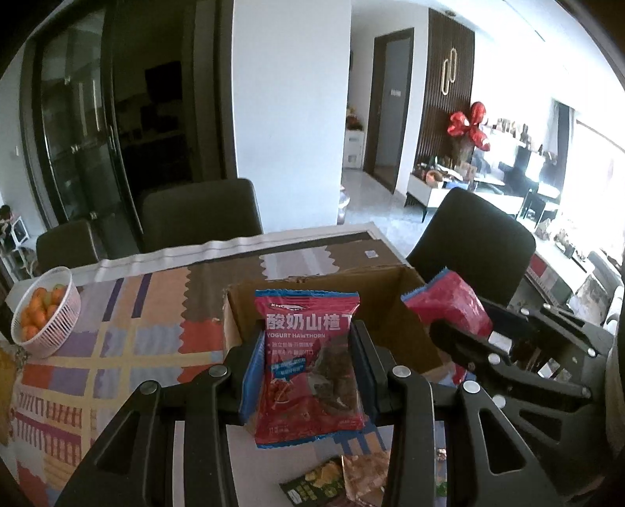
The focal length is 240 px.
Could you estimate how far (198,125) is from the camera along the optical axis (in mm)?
1180

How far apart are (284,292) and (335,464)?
0.838 feet

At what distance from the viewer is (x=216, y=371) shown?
76mm

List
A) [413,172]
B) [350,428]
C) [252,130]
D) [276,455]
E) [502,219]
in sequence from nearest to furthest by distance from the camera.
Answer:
[350,428], [276,455], [502,219], [252,130], [413,172]

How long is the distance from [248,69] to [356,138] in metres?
2.656

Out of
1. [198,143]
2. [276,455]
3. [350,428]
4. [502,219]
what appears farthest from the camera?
[198,143]

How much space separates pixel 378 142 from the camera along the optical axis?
3.239 meters

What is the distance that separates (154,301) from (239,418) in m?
0.475

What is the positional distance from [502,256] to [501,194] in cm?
266.9

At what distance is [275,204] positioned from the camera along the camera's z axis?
140.3 cm

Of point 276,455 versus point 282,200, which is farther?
point 282,200

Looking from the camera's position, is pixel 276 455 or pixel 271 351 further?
pixel 276 455

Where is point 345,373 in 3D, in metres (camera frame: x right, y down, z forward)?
(0.016, 0.058, 0.105)

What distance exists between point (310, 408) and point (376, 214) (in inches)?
94.53

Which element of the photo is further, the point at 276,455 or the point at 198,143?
the point at 198,143

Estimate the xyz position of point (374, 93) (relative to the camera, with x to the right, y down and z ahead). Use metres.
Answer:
(0.879, -2.279, 2.790)

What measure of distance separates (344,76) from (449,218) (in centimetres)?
93.3

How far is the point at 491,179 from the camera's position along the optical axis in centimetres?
257.5

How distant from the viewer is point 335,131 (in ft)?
4.010

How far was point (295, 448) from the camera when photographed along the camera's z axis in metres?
0.236

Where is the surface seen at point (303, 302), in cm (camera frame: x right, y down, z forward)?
(-0.4, 2.5, 12.1)

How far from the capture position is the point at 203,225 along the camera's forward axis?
66.6cm

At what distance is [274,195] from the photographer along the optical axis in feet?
4.475
